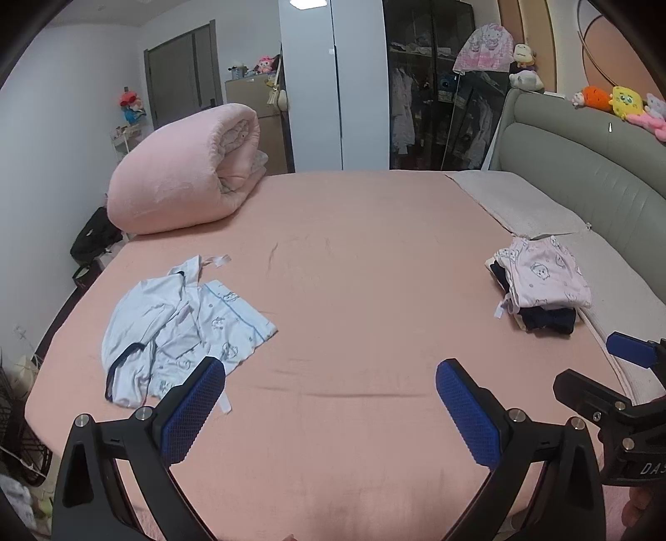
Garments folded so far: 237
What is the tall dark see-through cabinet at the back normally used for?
Storing and hanging clothes

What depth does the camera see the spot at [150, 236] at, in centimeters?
83.7 cm

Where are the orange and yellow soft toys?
They are on top of the padded headboard.

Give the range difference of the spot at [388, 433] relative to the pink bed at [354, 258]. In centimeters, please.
-31.3 cm

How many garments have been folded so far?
237 garments

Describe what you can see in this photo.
A bedroom is seen from above a large bed with a pink sheet, with black and blue gripper parts in the foreground. Light blue printed clothing lies loose on the left of the bed, a folded pile of clothes sits on the right, and a rolled pink quilt is at the far left. Behind the bed are white cabinet doors, a dark see-through wardrobe with clothes hanging in it, and a closed grey door.

